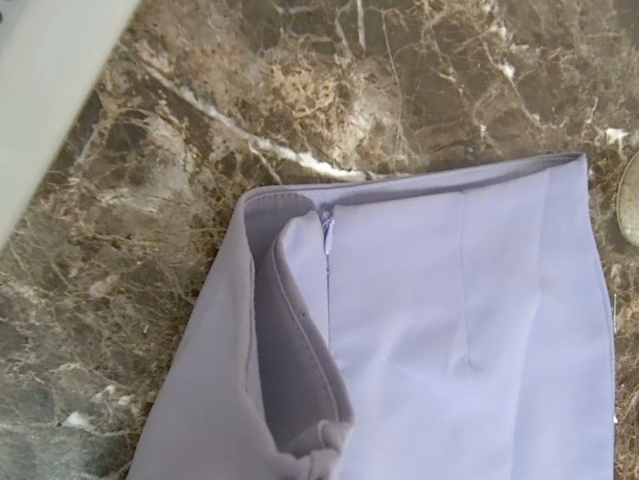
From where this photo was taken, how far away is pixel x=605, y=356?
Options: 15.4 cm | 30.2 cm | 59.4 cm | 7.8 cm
30.2 cm

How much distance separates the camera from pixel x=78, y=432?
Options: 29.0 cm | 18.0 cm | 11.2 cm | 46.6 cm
18.0 cm

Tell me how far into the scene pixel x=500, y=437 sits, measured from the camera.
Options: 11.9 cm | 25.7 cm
25.7 cm

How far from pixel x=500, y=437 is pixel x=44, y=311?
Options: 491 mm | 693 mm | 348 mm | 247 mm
247 mm

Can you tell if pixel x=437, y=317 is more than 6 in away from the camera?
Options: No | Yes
Yes

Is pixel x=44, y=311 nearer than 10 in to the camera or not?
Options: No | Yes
Yes

